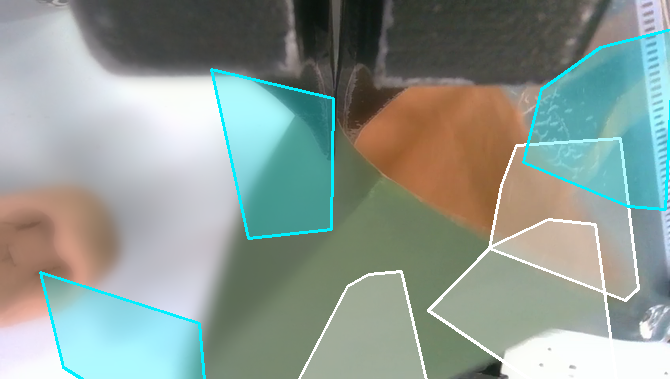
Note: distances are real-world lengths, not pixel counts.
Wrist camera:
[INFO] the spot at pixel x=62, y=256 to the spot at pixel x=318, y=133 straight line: 0.30 m
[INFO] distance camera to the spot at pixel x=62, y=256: 0.29 m
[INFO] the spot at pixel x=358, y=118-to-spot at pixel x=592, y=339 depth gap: 0.26 m
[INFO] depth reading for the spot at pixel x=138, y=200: 0.39 m
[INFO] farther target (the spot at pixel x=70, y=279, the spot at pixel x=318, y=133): the spot at pixel x=70, y=279
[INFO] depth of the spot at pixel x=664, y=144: 0.53 m
